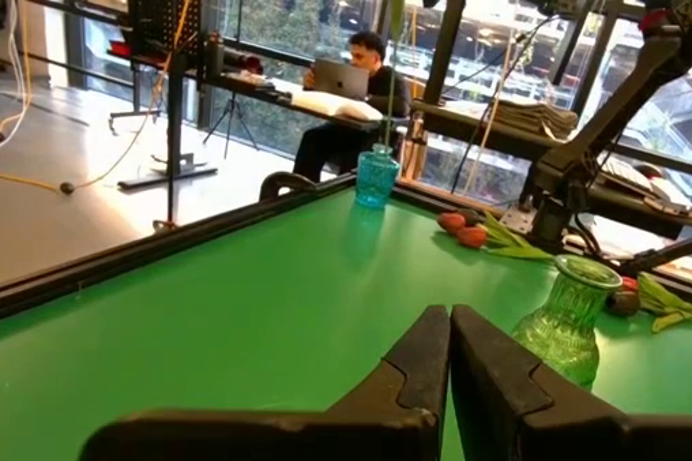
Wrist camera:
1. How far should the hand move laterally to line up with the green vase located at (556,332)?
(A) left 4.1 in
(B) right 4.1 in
(B)
